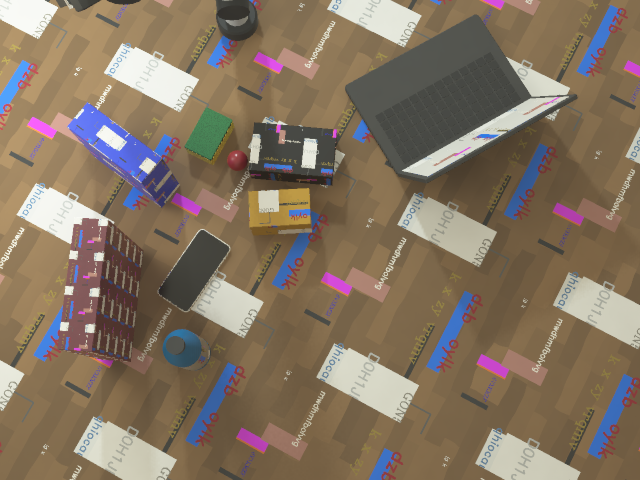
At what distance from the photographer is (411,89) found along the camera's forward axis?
1724 millimetres

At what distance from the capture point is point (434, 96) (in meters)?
1.720

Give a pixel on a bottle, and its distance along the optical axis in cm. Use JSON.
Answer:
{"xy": [186, 350], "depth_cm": 146.7}

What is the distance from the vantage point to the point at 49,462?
1606 millimetres

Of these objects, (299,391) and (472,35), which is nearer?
(299,391)

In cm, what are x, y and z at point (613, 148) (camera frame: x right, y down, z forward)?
(56.8, -17.7, 170.9)

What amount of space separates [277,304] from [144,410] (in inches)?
12.27

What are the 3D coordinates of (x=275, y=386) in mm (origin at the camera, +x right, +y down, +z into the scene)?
(-82, 270, 1628)

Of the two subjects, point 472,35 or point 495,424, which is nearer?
point 495,424

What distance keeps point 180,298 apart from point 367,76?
1.846 feet

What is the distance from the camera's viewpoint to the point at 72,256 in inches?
55.15

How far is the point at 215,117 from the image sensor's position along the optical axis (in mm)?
1689

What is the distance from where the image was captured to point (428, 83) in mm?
1726

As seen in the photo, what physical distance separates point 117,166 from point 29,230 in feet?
0.890

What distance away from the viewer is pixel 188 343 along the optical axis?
1.473 m

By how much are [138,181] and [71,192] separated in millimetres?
244

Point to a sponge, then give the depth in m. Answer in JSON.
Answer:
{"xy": [209, 136], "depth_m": 1.681}

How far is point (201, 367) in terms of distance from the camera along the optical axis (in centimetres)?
162.0
